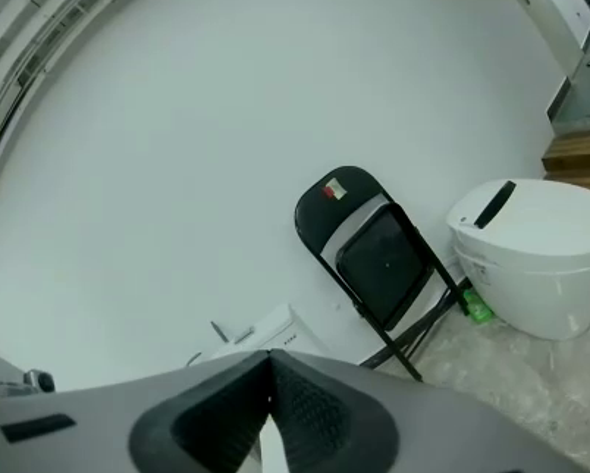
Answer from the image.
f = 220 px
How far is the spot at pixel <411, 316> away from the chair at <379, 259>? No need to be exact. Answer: That's roughly 18 inches.
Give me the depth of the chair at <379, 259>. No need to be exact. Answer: It's about 36 inches away.
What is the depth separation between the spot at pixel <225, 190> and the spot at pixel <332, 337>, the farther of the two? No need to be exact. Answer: My estimate is 6 inches.
